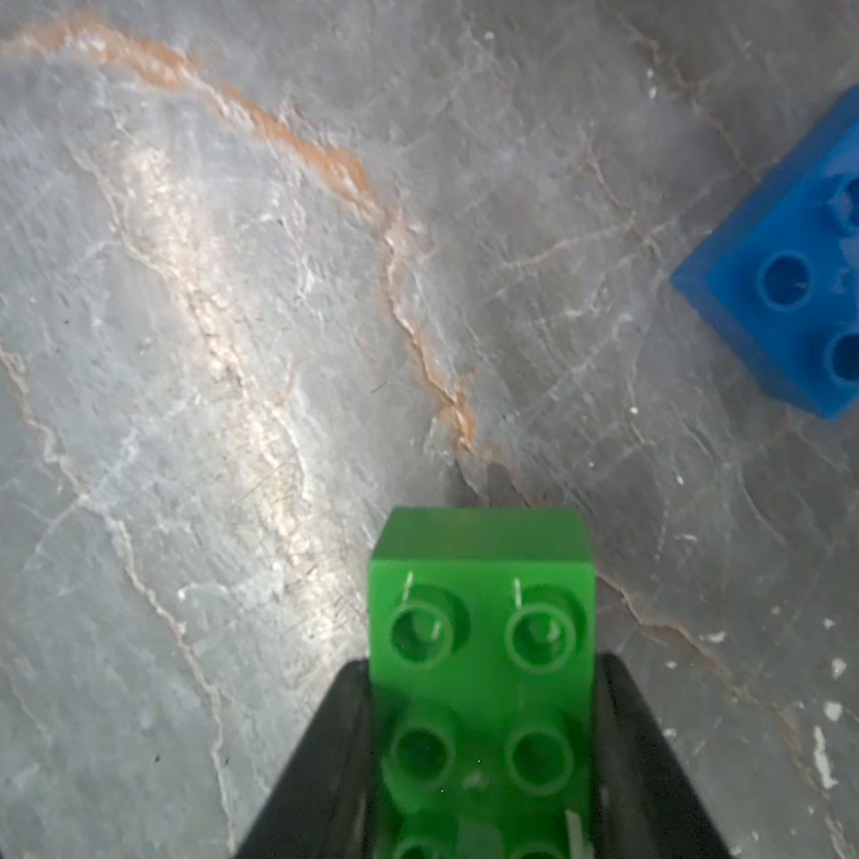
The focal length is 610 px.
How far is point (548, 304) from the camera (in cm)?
11.8
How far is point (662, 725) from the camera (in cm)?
12.8
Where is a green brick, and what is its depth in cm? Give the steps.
Location: (479, 579)
Edges: (374, 698), (590, 698)
Apparent size = 590 - 374 = 216 px
Actual size ~ 2.9 cm
Distance = focal length * actual size / apparent size = 610 * 2.9 / 216 = 8.2 cm
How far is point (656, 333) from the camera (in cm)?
11.9
